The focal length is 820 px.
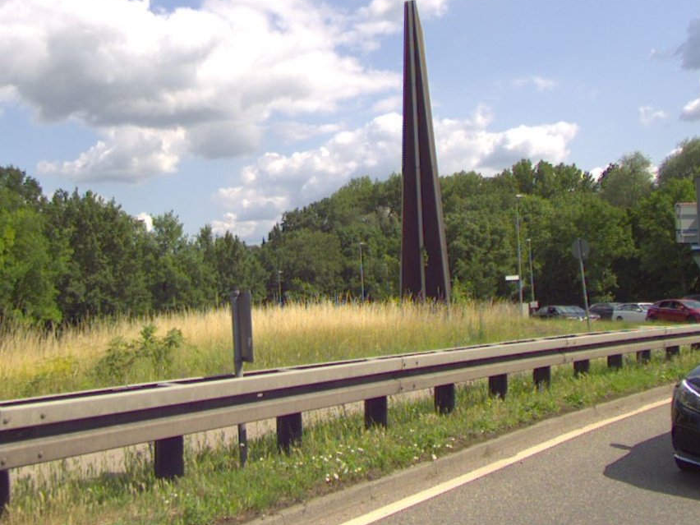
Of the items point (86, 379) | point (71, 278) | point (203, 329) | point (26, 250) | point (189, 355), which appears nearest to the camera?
point (86, 379)

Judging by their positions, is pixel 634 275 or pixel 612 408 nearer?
pixel 612 408

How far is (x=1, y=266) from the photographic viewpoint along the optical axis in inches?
2191

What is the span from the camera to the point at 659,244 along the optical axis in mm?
69188

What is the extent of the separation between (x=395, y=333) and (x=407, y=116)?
43.2 ft

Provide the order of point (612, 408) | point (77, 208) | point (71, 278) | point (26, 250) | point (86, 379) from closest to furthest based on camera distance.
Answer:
point (612, 408) → point (86, 379) → point (26, 250) → point (71, 278) → point (77, 208)

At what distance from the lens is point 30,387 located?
1167 centimetres

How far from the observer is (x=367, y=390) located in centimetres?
664

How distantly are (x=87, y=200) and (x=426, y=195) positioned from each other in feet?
159

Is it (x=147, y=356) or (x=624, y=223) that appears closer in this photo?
(x=147, y=356)

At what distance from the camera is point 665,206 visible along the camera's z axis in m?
70.8

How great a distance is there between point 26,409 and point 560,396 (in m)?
6.56

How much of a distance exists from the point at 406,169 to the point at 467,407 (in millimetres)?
23227

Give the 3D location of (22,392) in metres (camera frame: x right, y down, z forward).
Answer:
(-4.72, 1.80, 11.21)

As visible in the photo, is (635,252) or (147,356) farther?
(635,252)

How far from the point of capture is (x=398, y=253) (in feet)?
112

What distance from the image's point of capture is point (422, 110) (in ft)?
102

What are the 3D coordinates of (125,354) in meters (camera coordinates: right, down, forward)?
(-3.78, 1.49, 13.30)

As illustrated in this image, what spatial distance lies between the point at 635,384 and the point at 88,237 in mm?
61990

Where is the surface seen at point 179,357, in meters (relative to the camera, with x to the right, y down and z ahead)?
(-3.07, 1.66, 14.38)

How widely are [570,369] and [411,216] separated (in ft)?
63.8

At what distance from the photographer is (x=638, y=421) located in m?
9.45

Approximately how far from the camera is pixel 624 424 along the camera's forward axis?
920 cm
